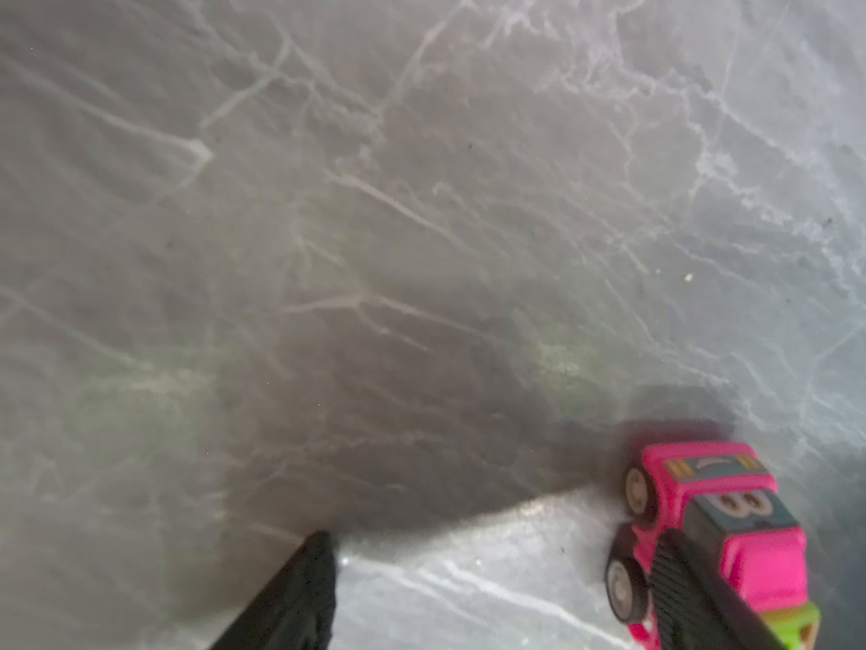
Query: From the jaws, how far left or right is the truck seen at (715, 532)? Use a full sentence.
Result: Seen from the wrist camera, the truck seen at (715, 532) is offset from the fingertips by 43 millimeters right.
